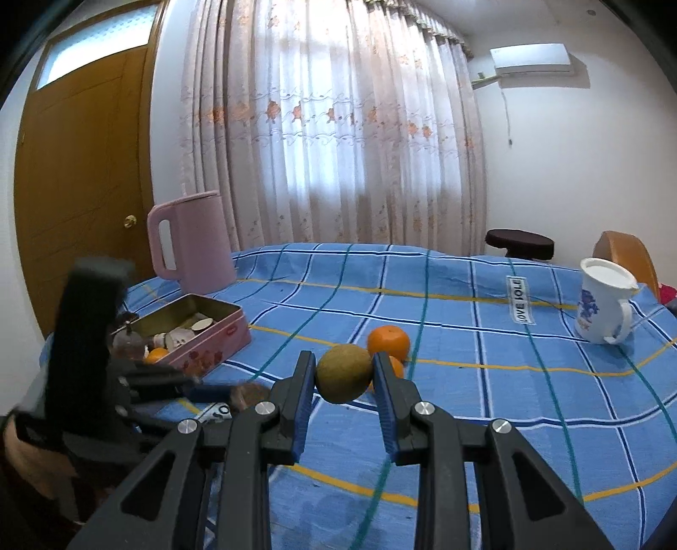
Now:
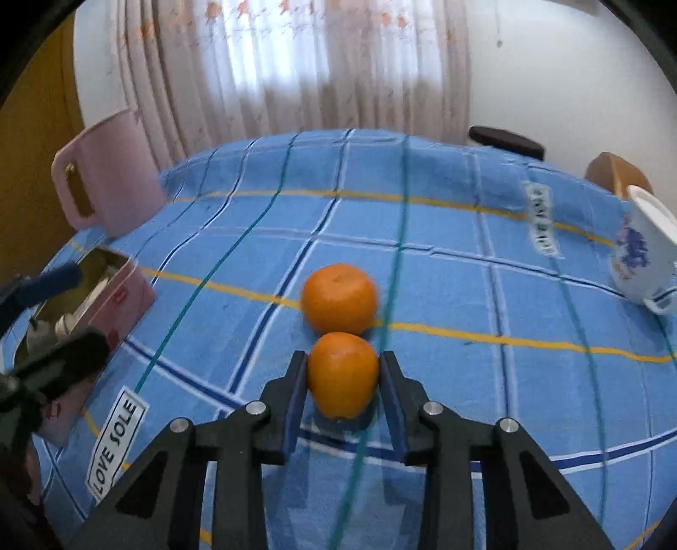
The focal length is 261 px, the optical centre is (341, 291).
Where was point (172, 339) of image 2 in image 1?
[271, 363]
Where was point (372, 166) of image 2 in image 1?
[404, 272]
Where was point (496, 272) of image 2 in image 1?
[482, 334]
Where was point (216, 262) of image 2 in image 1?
[300, 324]
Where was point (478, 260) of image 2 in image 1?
[471, 329]
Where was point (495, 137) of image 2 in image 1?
[507, 238]
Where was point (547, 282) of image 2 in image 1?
[519, 338]
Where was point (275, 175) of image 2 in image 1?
[335, 273]
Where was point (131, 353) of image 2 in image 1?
[235, 368]
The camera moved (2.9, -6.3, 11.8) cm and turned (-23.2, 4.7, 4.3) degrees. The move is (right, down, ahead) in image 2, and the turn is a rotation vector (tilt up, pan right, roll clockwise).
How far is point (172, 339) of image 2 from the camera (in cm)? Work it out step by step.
In image 1: (271, 363)
Lens distortion: too large to triangulate
Depth by eye ≈ 16.4 cm
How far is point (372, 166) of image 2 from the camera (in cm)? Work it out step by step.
In image 1: (404, 272)
Lens distortion: too large to triangulate
Depth by eye ≈ 27.1 cm
